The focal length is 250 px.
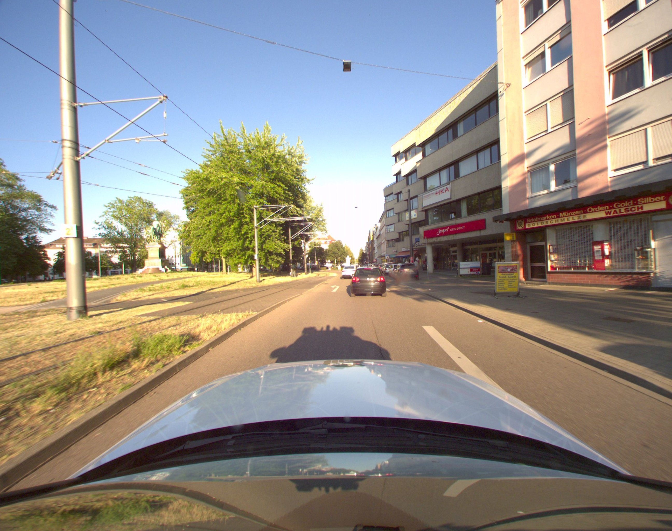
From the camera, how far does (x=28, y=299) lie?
15.3 m

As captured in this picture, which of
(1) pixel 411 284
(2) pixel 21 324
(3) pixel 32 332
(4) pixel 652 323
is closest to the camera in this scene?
(4) pixel 652 323

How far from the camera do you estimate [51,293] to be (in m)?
18.4

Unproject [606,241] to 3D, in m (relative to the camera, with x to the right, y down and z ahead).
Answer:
(11.46, -0.96, 10.85)

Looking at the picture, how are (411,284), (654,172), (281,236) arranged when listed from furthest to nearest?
(281,236)
(411,284)
(654,172)

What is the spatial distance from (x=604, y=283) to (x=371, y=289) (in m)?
9.94

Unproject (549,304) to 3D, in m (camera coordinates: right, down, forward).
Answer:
(6.90, 1.30, 8.32)

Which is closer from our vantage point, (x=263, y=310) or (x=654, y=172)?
(x=263, y=310)

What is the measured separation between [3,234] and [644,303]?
229 feet

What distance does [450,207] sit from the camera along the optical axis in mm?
30139

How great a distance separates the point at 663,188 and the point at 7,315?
988 inches

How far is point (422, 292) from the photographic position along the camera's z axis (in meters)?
13.4

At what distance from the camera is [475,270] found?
21.2m

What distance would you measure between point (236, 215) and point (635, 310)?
29.1m

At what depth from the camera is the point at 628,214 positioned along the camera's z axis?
991 centimetres

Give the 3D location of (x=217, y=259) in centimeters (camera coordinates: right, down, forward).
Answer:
(-1913, -67, 3907)

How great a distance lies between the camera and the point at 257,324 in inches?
267

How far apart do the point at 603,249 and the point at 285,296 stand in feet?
47.4

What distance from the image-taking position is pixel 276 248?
2540 centimetres

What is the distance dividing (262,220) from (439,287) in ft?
59.5

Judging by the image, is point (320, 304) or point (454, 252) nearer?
point (320, 304)

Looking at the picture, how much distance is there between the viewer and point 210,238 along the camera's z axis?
85.7 ft
